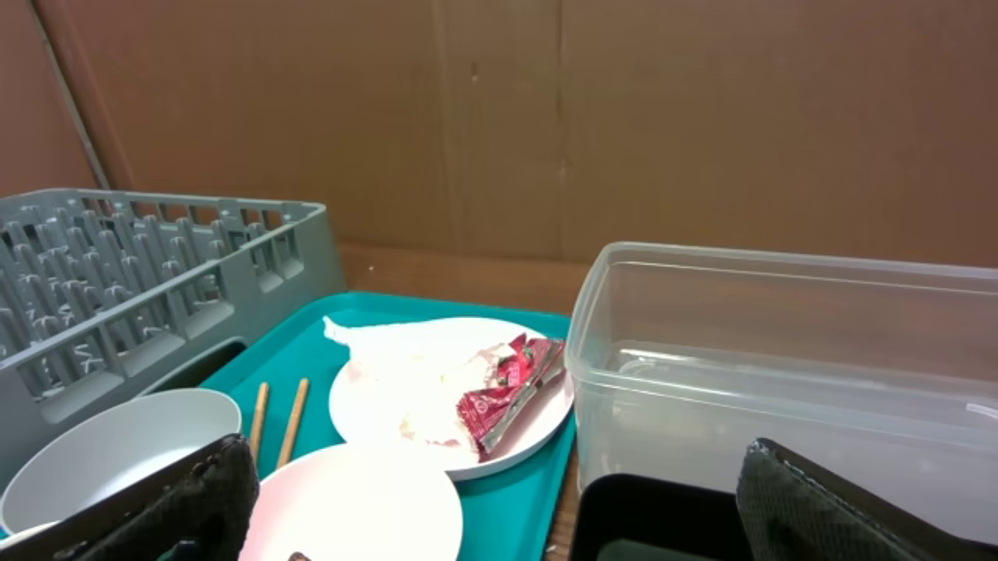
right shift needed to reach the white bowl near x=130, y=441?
No
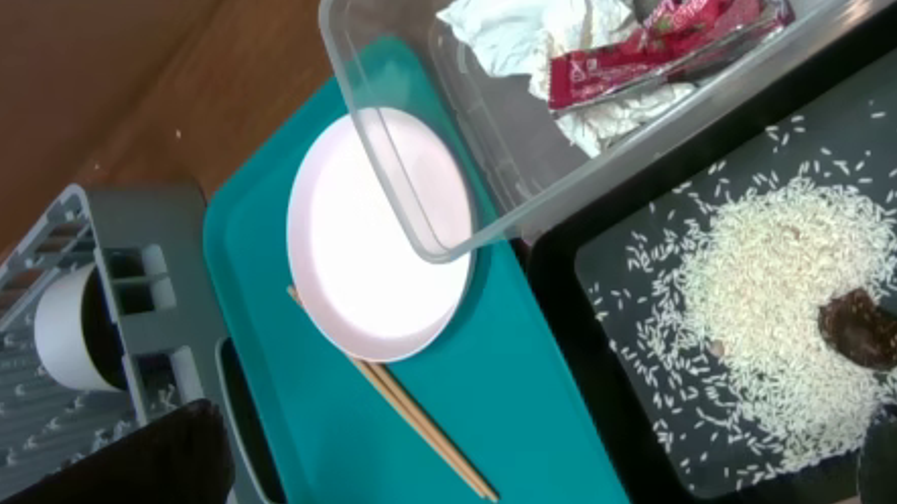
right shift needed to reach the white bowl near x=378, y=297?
No
